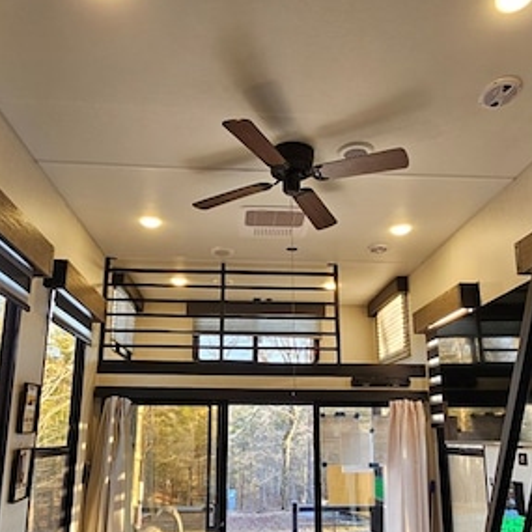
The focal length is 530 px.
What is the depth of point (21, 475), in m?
2.910
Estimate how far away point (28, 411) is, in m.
2.977
